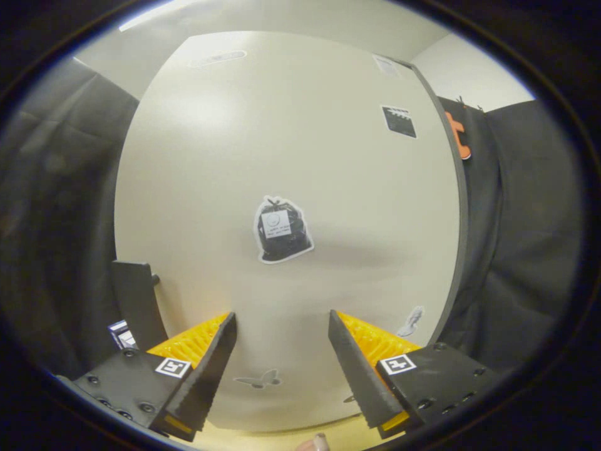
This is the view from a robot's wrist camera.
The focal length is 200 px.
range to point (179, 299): 4.9 in
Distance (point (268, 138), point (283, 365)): 8.1 in
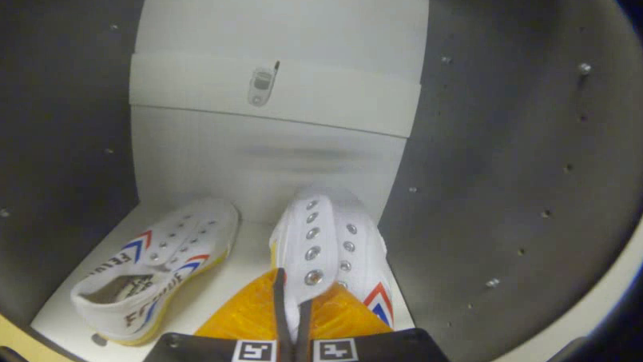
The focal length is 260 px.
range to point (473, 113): 7.0 in
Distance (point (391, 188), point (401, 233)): 2.8 in
